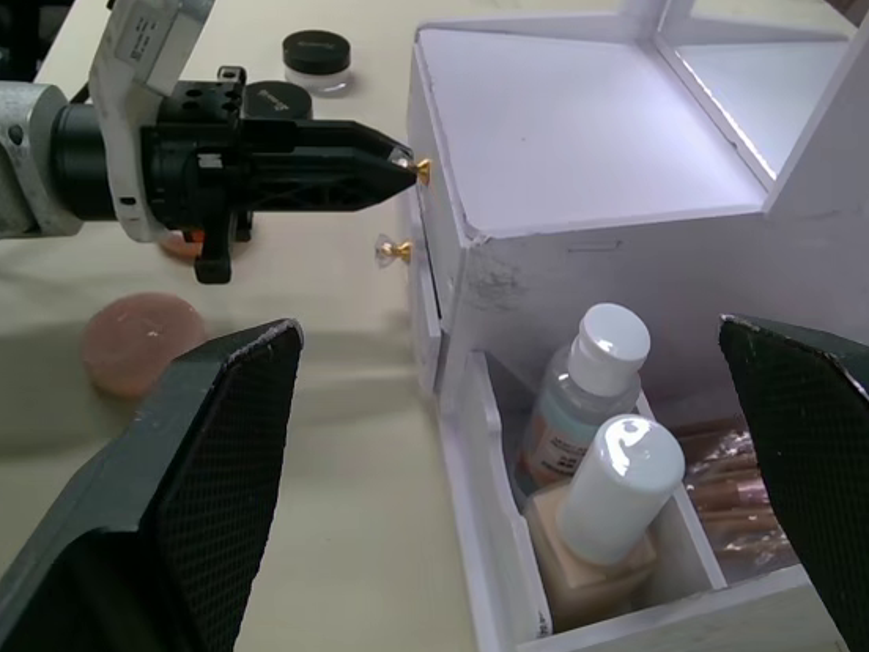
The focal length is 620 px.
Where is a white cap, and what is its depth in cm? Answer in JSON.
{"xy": [608, 353], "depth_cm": 18.8}
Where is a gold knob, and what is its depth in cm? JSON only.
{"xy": [391, 251], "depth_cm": 32.1}
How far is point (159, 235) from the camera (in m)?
0.255
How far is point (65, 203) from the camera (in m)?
0.249
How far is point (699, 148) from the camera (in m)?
0.256
